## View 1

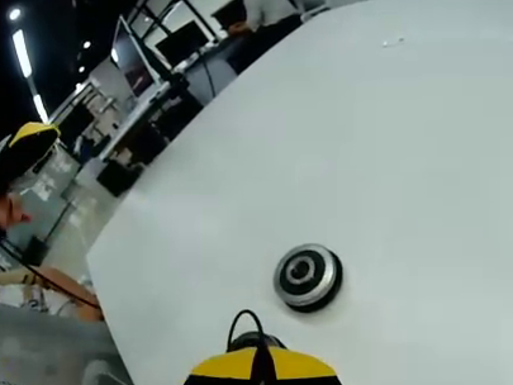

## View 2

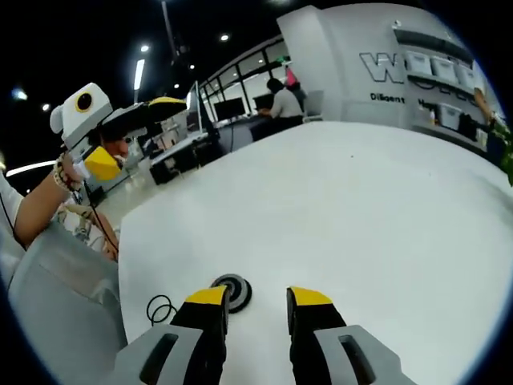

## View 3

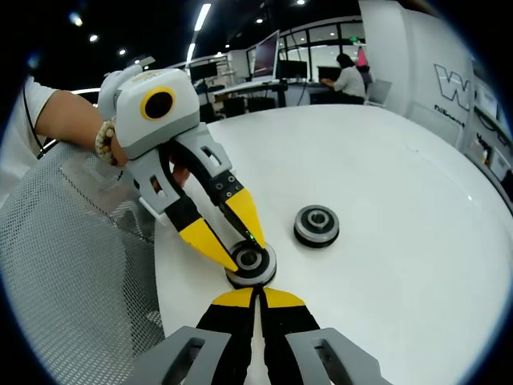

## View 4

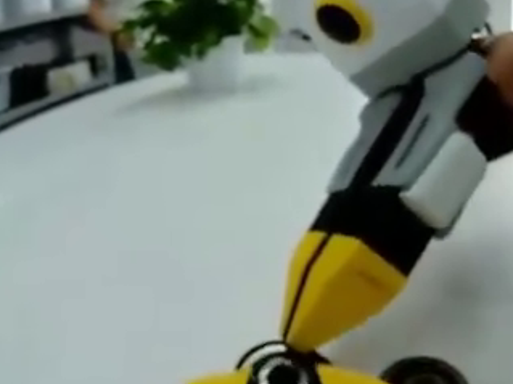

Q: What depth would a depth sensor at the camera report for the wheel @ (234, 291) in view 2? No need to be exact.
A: 0.15m
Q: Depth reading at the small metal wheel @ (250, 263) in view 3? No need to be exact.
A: 0.12m
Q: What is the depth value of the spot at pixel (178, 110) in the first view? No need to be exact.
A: 2.71m
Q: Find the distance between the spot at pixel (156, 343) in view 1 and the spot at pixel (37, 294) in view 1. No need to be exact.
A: 0.68m
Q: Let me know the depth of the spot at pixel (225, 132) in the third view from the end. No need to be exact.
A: 2.22m
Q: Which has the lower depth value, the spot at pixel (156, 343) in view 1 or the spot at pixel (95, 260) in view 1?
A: The spot at pixel (156, 343) in view 1
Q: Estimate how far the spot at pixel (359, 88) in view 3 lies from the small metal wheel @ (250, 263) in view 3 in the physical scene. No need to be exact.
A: 2.17m
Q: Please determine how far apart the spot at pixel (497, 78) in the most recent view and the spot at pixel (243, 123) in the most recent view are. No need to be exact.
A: 0.41m
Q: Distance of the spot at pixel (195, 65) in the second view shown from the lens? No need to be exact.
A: 3.01m
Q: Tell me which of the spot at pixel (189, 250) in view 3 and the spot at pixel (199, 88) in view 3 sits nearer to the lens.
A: The spot at pixel (189, 250) in view 3
